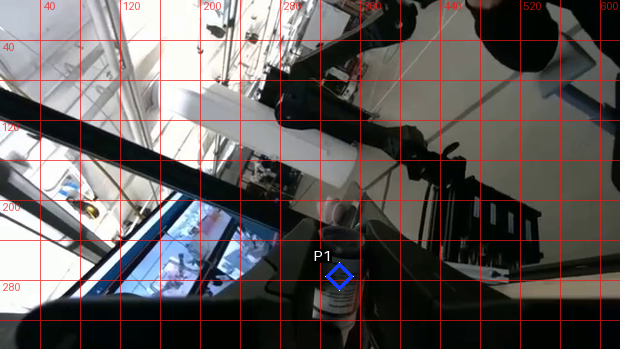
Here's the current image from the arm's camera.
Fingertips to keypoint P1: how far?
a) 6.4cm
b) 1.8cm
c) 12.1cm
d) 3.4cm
b)
